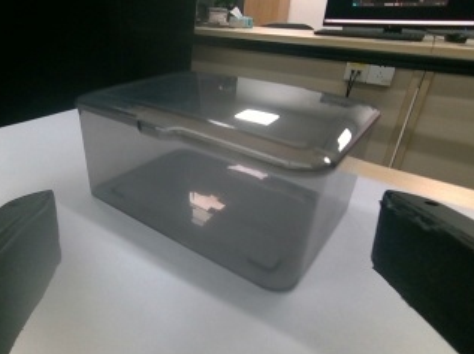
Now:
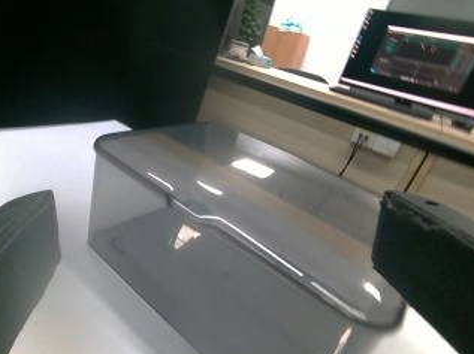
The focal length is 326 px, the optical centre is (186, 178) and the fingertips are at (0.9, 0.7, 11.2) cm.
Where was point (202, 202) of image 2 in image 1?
[170, 121]
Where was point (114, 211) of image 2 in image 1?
[109, 162]
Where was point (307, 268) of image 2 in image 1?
[252, 144]
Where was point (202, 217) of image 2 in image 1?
[167, 130]
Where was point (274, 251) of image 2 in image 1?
[226, 139]
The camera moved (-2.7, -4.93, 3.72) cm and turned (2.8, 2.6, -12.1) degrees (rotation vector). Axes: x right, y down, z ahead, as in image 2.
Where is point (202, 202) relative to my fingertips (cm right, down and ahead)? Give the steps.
Same point in image 1: (170, 121)
Lens distortion: small
Without the rotation = (170, 121) rotated by (-2.8, -2.6, 12.1) degrees = (166, 133)
Disparity in y = 133 - 202 = -69 px
Pixels from centre = 133 - 178 = -45 px
Depth = (focal length · move down - pixels from centre · move ahead) / disparity = (326 · (-4.93) - (-45) · 3.72) / (-69) = (-1607.18 - (-167.4)) / (-69) = -1439.78 / (-69) = 20.9 cm
Right of the camera = (x - centre x) · depth / focal length = (202 - 186) · 20.9 / 326 = 1.0 cm
Down from the camera = (y - centre y) · depth / focal length = (202 - 178) · 20.9 / 326 = 1.5 cm
From the fingertips = (right, down, depth) - fingertips = (1.0, 1.5, 20.9) - (0.9, 0.7, 11.2) = (0.1, 0.8, 9.7) cm
Would closing now pinch that exact spot? no
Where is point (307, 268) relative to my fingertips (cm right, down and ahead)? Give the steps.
Same point in image 1: (252, 144)
Lens distortion: small
Without the rotation = (252, 144) rotated by (-2.8, -2.6, 12.1) degrees = (241, 173)
Disparity in y = 173 - 268 = -95 px
Pixels from centre = 173 - 178 = -5 px
Depth = (focal length · move down - pixels from centre · move ahead) / disparity = (326 · (-4.93) - (-5) · 3.72) / (-95) = (-1607.18 - (-18.6)) / (-95) = -1588.58 / (-95) = 16.7 cm
Right of the camera = (x - centre x) · depth / focal length = (307 - 186) · 16.7 / 326 = 6.2 cm
Down from the camera = (y - centre y) · depth / focal length = (268 - 178) · 16.7 / 326 = 4.6 cm
From the fingertips = (right, down, depth) - fingertips = (6.2, 4.6, 16.7) - (0.9, 0.7, 11.2) = (5.3, 3.9, 5.5) cm
Would closing now pinch that exact spot? no
